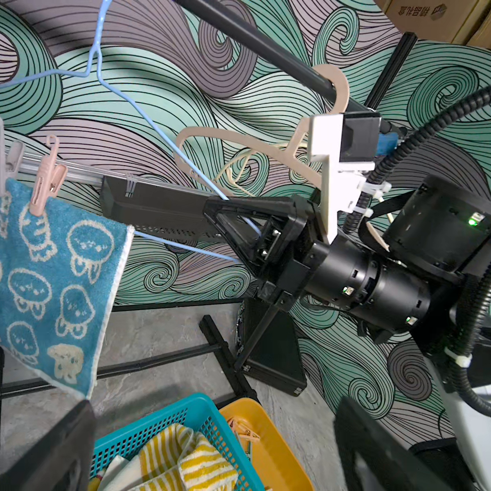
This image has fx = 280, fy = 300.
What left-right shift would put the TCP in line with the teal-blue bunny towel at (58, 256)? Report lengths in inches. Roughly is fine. Left: 7 in.
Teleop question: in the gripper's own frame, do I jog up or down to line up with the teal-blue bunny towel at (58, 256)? Down.
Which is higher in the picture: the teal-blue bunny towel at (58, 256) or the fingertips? The teal-blue bunny towel at (58, 256).
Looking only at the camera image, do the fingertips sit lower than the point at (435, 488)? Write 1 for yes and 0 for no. 0.
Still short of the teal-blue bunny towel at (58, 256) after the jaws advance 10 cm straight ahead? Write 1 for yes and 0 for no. 1
